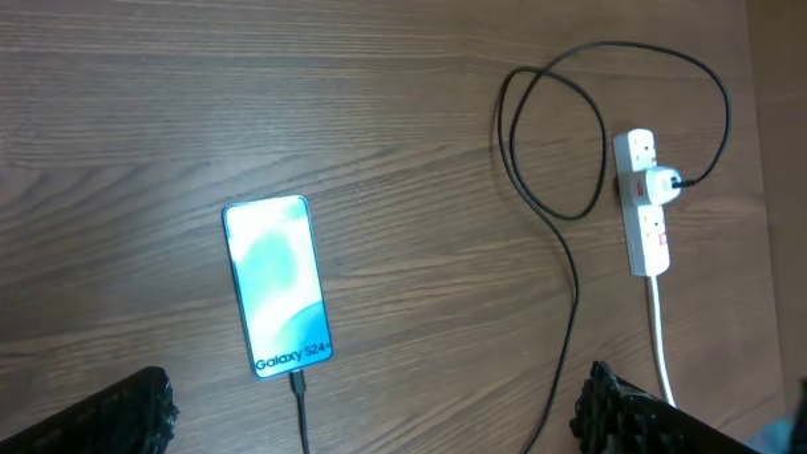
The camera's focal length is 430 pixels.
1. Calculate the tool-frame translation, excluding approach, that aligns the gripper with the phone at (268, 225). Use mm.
left: 104; down: 87
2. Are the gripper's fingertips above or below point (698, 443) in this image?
above
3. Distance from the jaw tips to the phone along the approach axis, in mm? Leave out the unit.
285
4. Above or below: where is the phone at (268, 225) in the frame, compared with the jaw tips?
above
